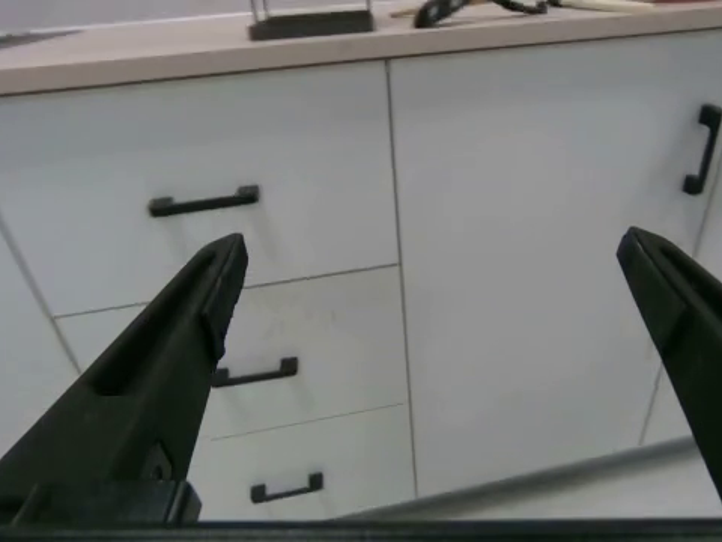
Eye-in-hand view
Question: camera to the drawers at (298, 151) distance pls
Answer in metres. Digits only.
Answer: 0.491

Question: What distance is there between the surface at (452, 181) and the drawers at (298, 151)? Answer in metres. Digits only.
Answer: 0.164

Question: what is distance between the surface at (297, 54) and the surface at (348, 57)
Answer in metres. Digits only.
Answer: 0.045

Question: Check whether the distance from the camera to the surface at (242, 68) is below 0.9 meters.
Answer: Yes.

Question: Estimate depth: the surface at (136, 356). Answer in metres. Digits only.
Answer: 0.093

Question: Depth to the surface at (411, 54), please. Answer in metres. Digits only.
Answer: 0.456

